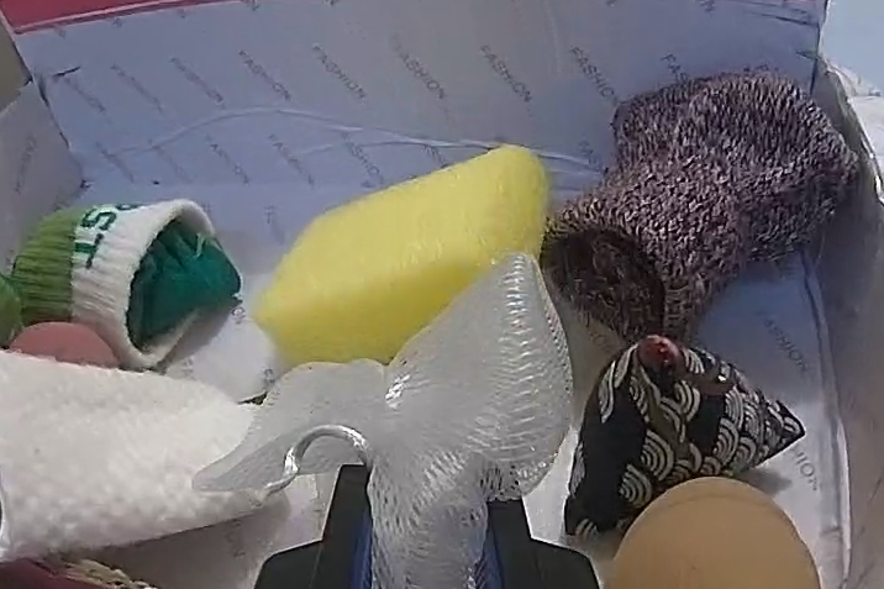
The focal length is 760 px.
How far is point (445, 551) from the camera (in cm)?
10.7
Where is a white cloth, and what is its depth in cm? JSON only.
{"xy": [91, 457], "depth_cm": 12.7}
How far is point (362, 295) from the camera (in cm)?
17.5
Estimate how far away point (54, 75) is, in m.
0.254
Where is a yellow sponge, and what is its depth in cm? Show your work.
Position in the image: (372, 268)
Opposite edges: (275, 345), (534, 155)
Size in pixels = sqrt((534 - 275)^2 + (345 - 155)^2) = 321 px
Physical size ≈ 8.1 cm
Distance from the camera = focal length * physical size / size in pixels = 760 * 8.1 / 321 = 19.2 cm
